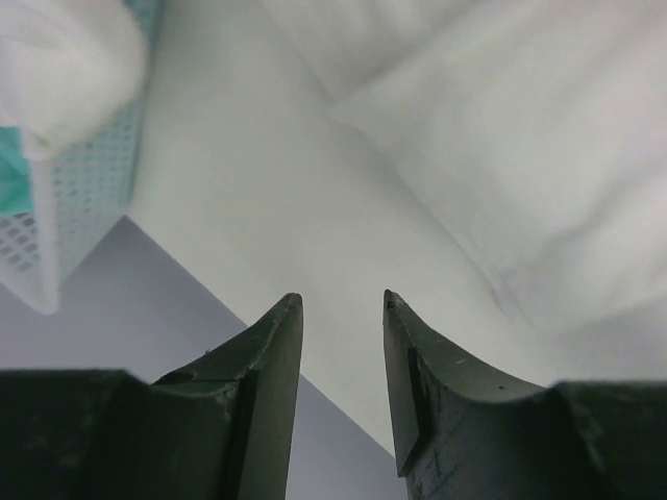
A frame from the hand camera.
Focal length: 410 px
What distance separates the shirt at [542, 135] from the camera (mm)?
Its depth is about 181 mm.
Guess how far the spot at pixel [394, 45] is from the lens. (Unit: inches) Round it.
Estimated at 7 in.
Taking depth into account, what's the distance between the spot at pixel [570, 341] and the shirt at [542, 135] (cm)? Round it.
Close to 12 cm.
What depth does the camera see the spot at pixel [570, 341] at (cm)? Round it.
Somewhere near 23 cm.
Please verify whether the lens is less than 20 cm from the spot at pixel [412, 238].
no
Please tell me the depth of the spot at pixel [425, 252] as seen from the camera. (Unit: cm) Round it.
It's 25 cm away.
